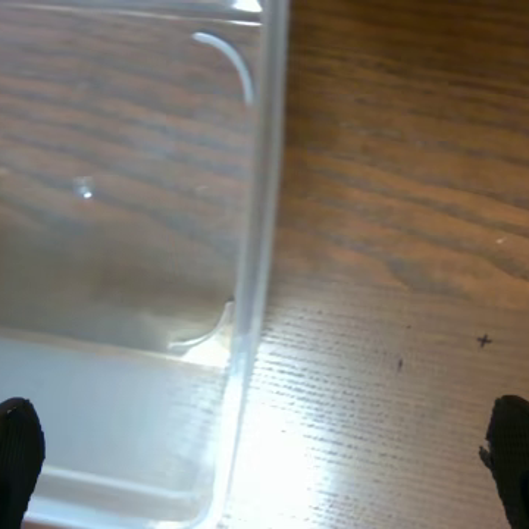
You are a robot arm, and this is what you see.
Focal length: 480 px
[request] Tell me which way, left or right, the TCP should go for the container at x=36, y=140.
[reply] left
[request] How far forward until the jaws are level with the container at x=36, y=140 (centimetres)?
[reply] 16 cm
